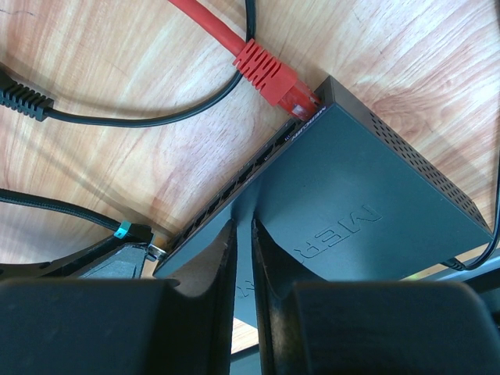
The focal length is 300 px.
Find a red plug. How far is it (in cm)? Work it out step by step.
Position in the image: (276, 81)
Opposite edges: (243, 48), (311, 116)
Size in the image = sqrt((311 - 243)^2 + (116 - 48)^2) = 96 px
True size: about 3.4 cm
Distance = focal length * true size / size in the image = 300 * 3.4 / 96 = 10.6 cm
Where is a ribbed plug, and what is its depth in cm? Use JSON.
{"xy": [18, 98], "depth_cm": 13.4}
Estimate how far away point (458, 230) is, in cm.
12.9
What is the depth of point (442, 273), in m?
0.187
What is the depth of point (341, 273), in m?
0.162
